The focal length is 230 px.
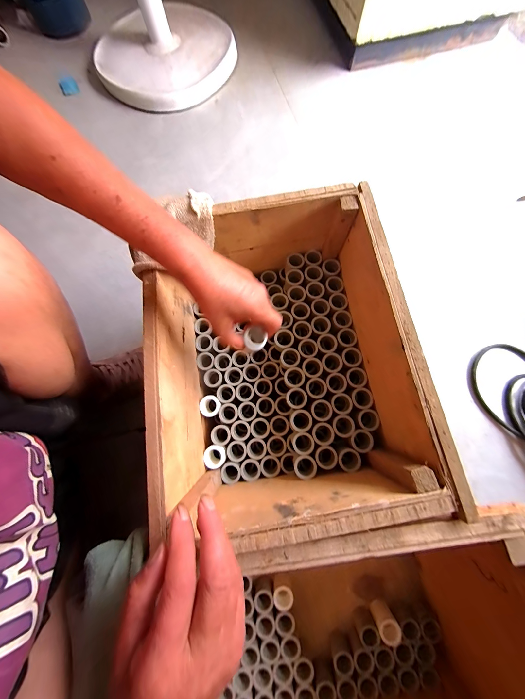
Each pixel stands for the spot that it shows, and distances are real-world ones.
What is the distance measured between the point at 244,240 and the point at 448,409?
54.5 cm

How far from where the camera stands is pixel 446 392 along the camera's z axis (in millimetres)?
502

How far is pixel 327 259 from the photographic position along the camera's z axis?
398mm

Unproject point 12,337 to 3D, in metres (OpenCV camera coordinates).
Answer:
(-0.174, -0.009, 0.157)

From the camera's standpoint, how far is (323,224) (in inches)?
13.72

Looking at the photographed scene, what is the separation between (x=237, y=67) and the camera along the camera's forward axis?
760 millimetres

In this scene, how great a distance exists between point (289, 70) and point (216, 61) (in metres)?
0.23

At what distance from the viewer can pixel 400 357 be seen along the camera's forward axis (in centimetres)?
26.5

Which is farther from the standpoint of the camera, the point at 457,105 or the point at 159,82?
the point at 457,105

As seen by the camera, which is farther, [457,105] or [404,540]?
[457,105]

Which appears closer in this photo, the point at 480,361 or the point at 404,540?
the point at 404,540

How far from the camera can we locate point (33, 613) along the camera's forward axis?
0.18m

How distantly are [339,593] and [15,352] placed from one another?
1.960ft

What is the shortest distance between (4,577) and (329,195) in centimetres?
49.4

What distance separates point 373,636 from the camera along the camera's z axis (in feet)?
1.23

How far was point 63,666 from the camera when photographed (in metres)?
0.22

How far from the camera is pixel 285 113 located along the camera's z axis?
0.69 metres

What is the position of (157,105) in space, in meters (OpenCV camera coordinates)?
(-0.330, -0.770, 0.701)

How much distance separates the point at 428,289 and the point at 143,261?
2.160 feet

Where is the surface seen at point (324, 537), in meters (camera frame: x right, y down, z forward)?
(0.059, 0.177, 0.217)

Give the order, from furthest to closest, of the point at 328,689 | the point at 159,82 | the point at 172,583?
the point at 159,82 → the point at 328,689 → the point at 172,583

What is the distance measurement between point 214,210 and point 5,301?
0.24 meters

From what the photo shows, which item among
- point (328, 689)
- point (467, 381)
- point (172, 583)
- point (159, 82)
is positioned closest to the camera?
point (172, 583)
